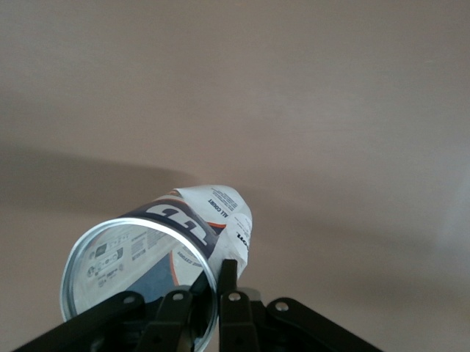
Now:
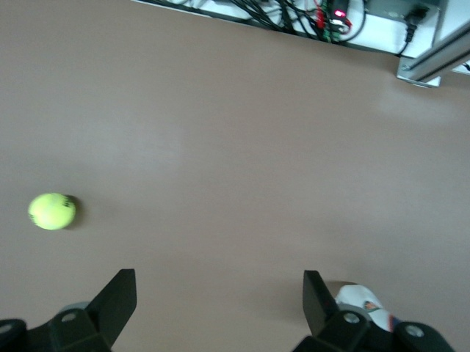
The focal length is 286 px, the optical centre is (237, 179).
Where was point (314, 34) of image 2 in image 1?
out of view
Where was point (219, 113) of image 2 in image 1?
out of view
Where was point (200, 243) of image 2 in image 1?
out of view
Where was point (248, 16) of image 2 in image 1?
out of view
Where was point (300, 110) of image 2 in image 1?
out of view
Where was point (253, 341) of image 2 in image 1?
[67, 215]
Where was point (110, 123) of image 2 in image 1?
out of view
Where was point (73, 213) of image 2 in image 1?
out of view
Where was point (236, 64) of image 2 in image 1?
out of view
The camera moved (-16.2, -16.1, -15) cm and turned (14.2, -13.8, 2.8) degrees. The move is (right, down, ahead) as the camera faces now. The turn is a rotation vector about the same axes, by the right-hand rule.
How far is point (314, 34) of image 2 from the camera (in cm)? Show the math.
Match in image 1: out of view, so can't triangulate
Depth ≈ 54.7 cm
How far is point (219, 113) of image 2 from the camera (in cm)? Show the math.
Match in image 1: out of view, so can't triangulate
Depth ≈ 55.3 cm
